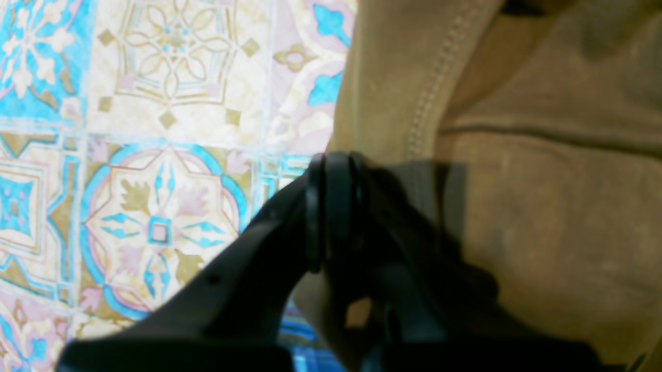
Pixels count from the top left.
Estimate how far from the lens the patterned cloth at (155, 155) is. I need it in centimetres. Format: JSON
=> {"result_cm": 13.7}
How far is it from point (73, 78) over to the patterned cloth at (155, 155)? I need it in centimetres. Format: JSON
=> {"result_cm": 6.1}
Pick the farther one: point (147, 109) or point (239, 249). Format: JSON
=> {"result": "point (147, 109)"}
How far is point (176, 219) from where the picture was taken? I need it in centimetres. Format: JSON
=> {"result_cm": 13.5}
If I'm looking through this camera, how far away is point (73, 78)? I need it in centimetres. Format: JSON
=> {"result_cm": 14.1}
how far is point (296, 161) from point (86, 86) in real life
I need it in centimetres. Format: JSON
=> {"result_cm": 11.5}
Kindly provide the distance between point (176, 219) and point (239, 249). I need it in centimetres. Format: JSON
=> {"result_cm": 8.3}
